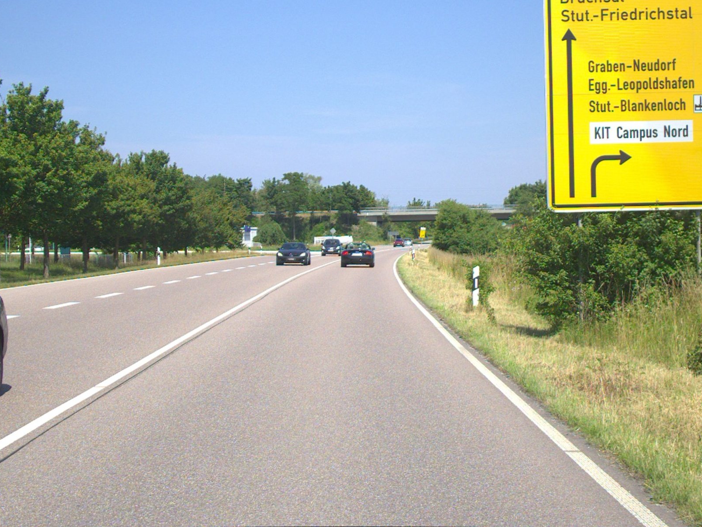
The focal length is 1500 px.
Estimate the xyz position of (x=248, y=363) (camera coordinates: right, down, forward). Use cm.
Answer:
(-123, 119, 1798)

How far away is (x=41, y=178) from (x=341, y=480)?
54.8 metres

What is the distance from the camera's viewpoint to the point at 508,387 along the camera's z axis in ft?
50.6

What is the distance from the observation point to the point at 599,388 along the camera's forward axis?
1449 centimetres

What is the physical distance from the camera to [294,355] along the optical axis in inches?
753

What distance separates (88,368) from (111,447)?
6.54 metres

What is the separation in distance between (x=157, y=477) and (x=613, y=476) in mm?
2937

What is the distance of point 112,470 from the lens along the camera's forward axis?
32.0 feet

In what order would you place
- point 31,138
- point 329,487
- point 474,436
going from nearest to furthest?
point 329,487 → point 474,436 → point 31,138

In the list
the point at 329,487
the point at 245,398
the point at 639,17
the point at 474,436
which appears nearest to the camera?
the point at 329,487

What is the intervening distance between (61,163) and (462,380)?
49945mm

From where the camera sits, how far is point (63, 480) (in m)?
9.31

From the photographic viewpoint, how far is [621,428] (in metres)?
11.6

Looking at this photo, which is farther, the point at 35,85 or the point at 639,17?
the point at 35,85

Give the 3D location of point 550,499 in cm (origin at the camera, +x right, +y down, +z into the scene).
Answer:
(117, 138, 883)

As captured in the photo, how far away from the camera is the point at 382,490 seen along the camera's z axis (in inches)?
358

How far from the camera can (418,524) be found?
8.02 metres

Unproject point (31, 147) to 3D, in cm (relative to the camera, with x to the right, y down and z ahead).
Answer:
(-1191, -429, 5598)

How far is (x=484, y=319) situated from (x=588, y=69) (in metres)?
5.20

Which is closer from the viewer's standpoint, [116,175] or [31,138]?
[31,138]

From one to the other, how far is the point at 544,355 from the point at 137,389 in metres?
5.33

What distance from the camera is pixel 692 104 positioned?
22.7 metres

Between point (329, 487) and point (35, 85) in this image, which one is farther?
point (35, 85)
